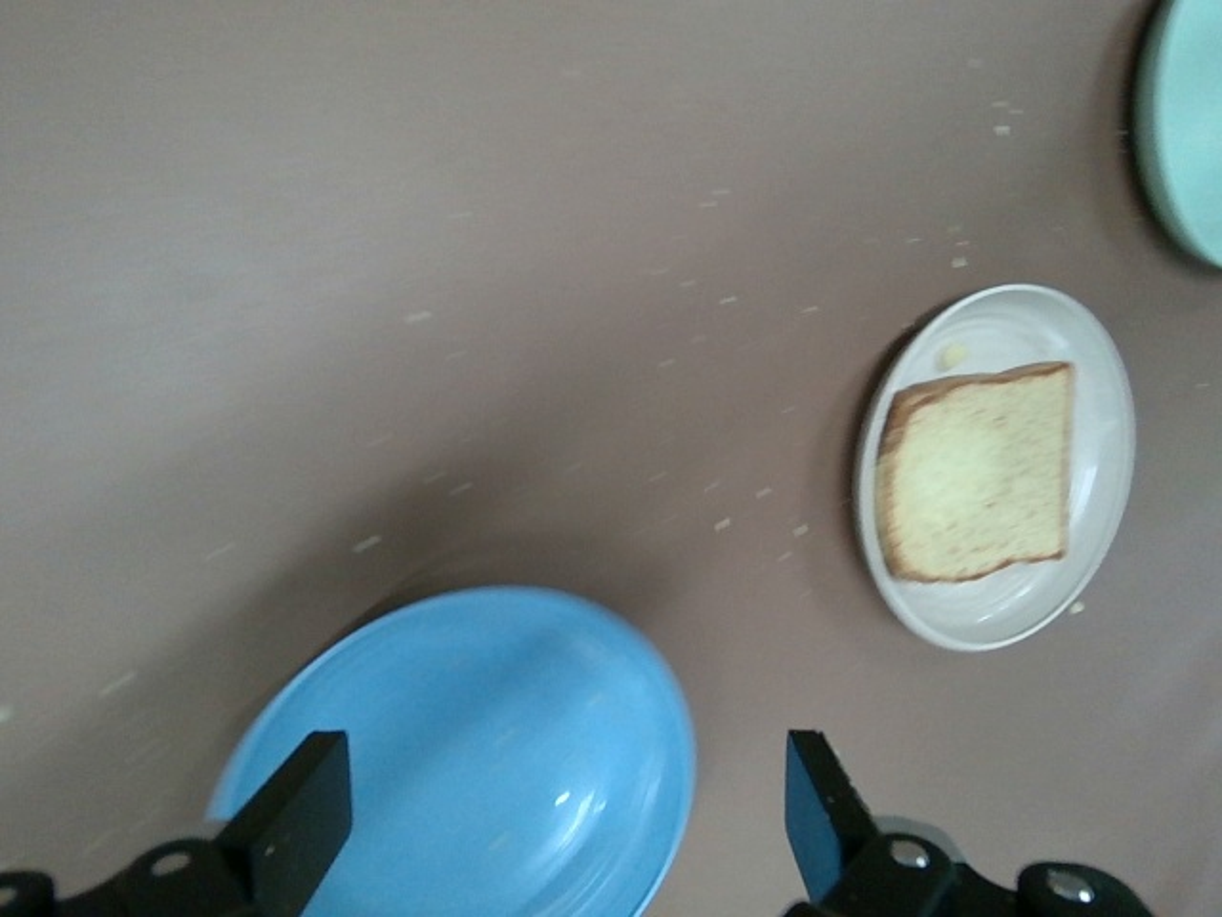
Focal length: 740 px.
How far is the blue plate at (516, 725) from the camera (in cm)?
31.8
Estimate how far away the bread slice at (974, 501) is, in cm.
40.7
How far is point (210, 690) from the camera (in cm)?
28.7
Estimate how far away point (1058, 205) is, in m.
0.423
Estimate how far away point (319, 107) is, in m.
0.276
